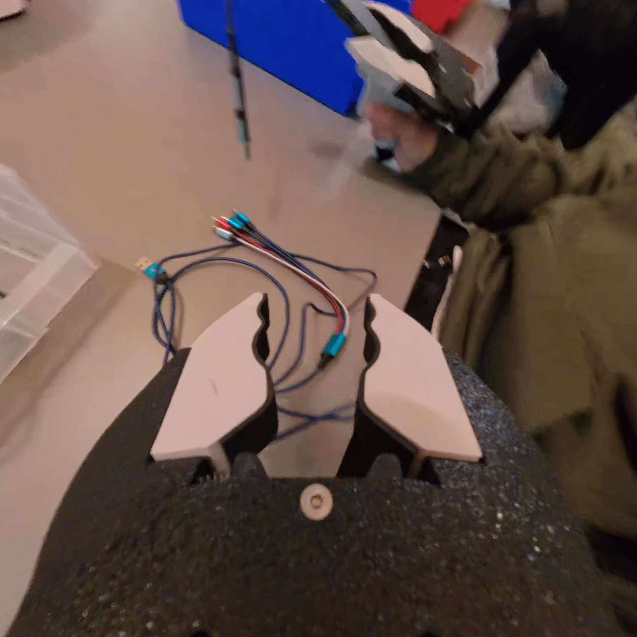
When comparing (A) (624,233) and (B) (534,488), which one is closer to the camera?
(B) (534,488)

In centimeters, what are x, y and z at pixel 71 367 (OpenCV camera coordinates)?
(-19.4, 3.8, 20.9)

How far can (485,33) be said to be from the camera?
1.971 feet

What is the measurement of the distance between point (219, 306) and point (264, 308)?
151 mm

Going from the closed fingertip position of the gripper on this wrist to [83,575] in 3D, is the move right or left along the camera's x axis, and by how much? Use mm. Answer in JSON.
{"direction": "left", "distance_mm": 38}

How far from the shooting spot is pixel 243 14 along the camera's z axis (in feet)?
1.103

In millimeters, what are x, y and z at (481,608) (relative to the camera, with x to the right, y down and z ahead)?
(23, 41, 38)

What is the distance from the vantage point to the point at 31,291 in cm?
17.6

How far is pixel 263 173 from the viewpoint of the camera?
1.063ft

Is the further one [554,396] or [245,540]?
[554,396]

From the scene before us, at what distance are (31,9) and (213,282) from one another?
42.5 cm

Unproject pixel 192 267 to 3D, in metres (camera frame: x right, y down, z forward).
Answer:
(-0.124, -0.050, 0.262)

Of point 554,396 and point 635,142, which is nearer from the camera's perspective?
point 554,396

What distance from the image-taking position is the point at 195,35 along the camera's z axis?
15.00 inches

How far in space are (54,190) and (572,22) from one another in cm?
115.3

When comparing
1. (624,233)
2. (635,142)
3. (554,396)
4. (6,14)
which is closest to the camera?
(554,396)

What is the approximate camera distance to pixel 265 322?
0.398 feet

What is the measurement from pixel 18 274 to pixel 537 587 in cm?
34.4

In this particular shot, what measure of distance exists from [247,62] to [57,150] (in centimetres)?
28.1

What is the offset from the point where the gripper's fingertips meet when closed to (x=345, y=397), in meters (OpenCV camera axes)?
(0.026, 0.086, 0.110)

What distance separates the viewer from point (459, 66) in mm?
289

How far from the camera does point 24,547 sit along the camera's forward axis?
0.557 feet

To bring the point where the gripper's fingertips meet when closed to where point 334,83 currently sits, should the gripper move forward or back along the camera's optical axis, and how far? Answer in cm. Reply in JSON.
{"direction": "forward", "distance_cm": 21.3}

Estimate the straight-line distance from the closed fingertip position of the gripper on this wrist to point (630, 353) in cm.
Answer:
27.0

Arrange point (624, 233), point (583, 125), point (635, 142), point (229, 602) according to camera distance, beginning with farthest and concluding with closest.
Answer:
point (583, 125) → point (635, 142) → point (624, 233) → point (229, 602)

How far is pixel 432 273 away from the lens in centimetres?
37.1

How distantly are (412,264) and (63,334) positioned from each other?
0.352 m
